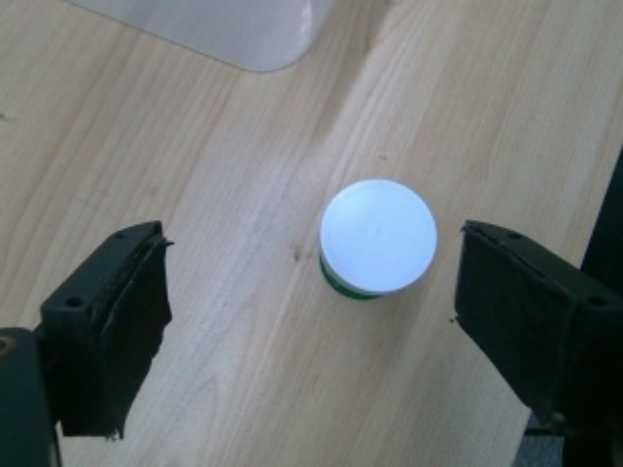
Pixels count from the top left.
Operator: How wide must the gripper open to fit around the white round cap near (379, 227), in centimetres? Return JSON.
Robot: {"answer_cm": 3.9}
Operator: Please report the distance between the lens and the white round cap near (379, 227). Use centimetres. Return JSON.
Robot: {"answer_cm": 15.3}
